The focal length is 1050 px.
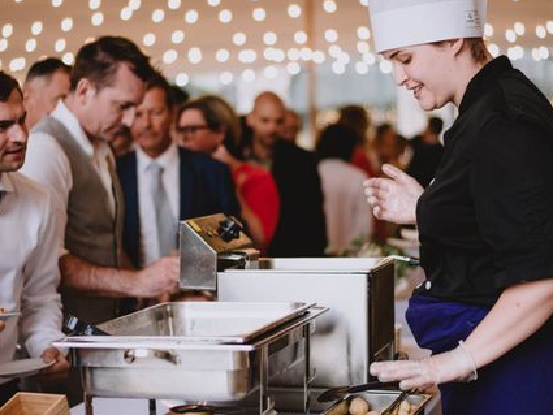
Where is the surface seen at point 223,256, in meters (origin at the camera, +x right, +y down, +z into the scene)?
(-0.11, 0.10, 2.16)

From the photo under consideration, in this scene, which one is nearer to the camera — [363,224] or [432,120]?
[363,224]

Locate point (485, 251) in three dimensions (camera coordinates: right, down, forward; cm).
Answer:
(34, 7, 173)

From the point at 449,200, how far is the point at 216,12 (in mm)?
6713

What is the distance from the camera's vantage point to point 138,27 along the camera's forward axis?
315 inches

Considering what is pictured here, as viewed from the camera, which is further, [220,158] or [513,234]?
[220,158]

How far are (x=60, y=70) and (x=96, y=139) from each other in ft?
3.10

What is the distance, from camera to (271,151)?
16.2 ft

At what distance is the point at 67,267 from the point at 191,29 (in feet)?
19.0

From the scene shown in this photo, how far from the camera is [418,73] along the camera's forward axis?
1.84m

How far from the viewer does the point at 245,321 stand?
75.5 inches

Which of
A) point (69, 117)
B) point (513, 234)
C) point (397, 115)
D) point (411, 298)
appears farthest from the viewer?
point (397, 115)

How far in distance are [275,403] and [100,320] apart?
3.64 feet

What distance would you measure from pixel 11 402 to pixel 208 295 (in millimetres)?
1425

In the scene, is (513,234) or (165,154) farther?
(165,154)

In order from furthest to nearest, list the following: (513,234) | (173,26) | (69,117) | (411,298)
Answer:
(173,26) → (69,117) → (411,298) → (513,234)

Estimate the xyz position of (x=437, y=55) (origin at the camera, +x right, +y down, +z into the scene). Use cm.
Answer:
(28, -26, 183)

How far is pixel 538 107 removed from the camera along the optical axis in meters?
1.72

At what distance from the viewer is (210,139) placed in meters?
4.31

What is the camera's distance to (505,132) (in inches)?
65.7

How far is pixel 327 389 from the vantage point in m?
2.05

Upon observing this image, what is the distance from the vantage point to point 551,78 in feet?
31.9

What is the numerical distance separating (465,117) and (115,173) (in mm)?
1569
